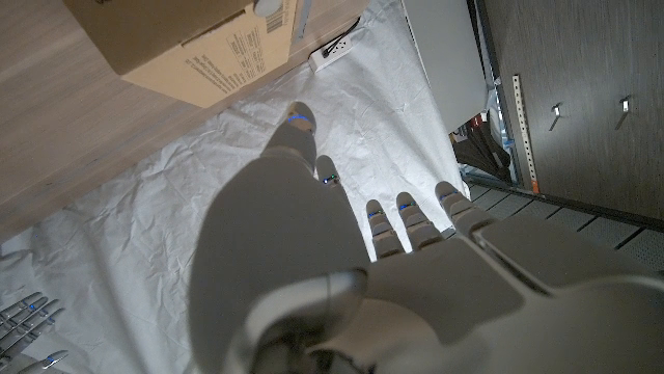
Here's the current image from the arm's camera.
(1) Tell me the distance from the camera to pixel (x=322, y=117). [meters] Leave out the unit.
Solution: 0.819
(2) Compute the depth of pixel (x=71, y=98) in camera coordinates. [meters] Leave out the unit.
Solution: 0.267
(3) depth of pixel (x=529, y=22) relative to pixel (x=156, y=76), how much more
[meters] Leave out the unit.
Solution: 1.100
(4) How far is pixel (x=577, y=218) from where the picture was taken, in meters? Leave out the unit.
Solution: 1.525
(5) Do you think pixel (x=340, y=100) or pixel (x=112, y=133) is closer to the camera?
Solution: pixel (x=112, y=133)
